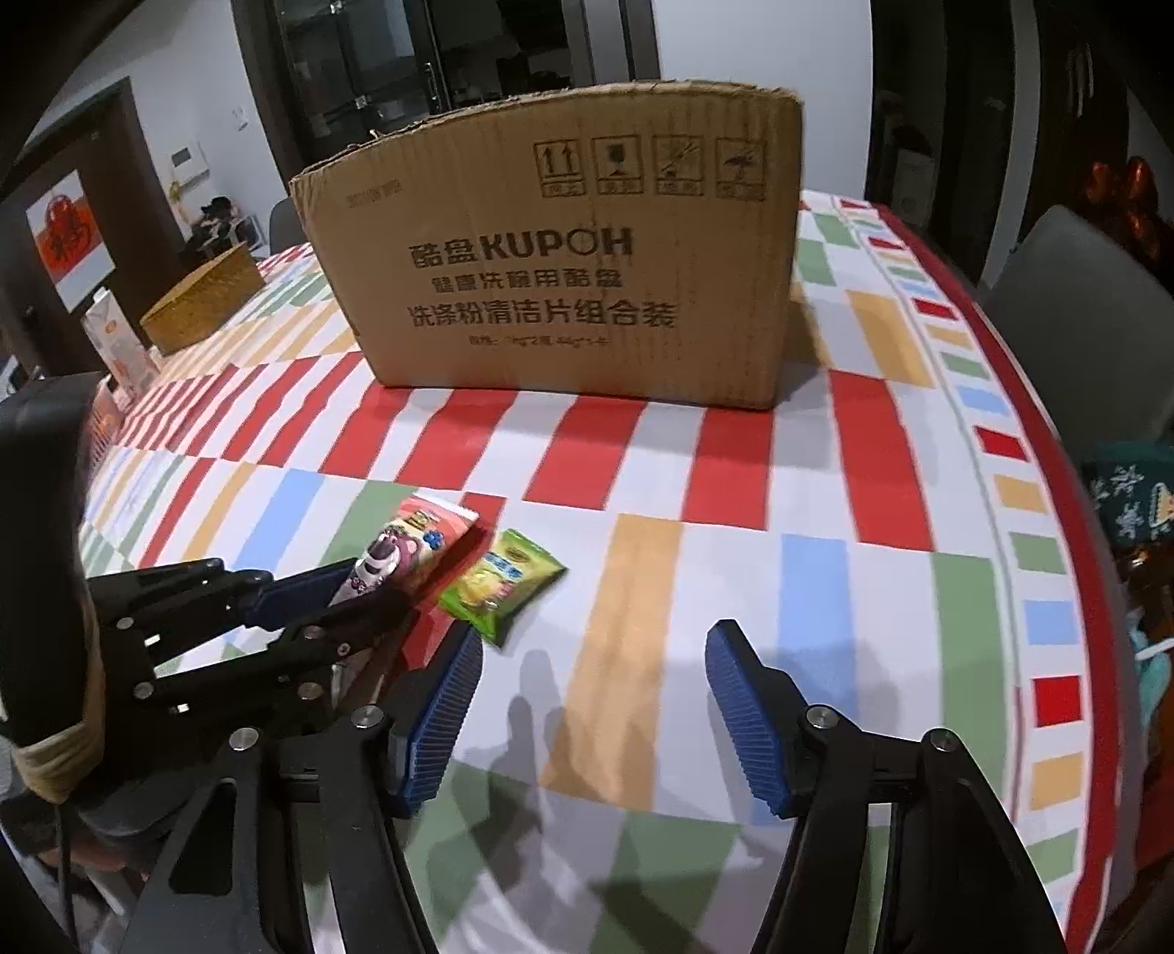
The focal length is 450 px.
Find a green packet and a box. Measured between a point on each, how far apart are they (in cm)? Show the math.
Green packet: at (515, 568), depth ≈ 16.7 cm
Box: at (596, 240), depth ≈ 15.6 cm
Offset in the image plane ≈ 13.1 cm
Depth offset = 16.7 − 15.6 = 1.1 cm
Distance = √(offset in the image plane² + depth offset²) = √(13.1² + 1.1²) = 13.1 cm
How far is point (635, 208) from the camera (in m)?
0.141
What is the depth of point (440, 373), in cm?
24.5
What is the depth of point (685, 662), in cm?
15.0
